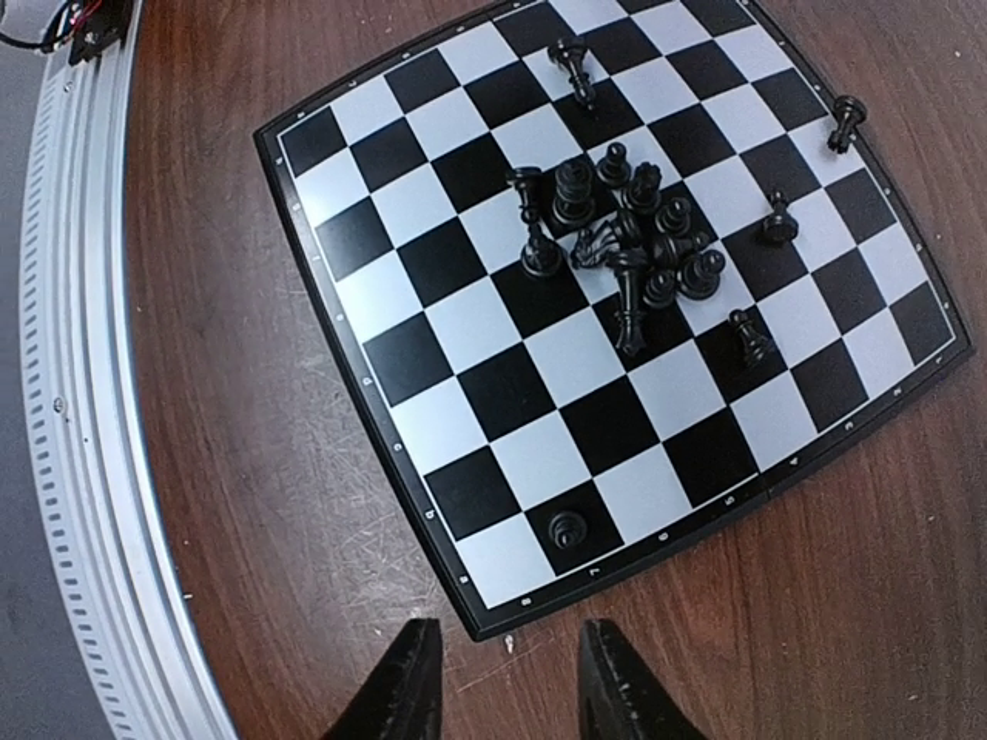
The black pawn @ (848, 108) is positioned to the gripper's right.
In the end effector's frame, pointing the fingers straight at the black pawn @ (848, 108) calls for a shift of 0.163 metres right and 0.123 metres up.
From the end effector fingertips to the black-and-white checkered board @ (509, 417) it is 0.126 metres.
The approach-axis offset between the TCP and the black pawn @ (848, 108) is 0.162 metres.
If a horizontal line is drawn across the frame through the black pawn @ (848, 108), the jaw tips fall below it.
